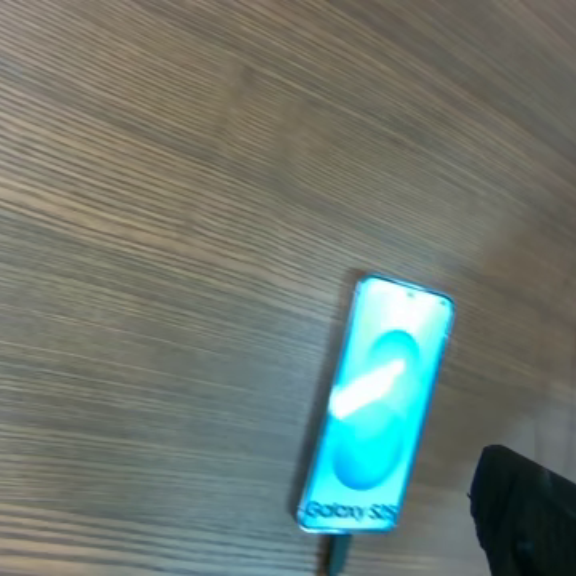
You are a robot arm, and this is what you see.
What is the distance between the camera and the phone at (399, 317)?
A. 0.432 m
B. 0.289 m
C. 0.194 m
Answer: B.
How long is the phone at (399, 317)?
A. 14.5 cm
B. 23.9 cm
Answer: A.
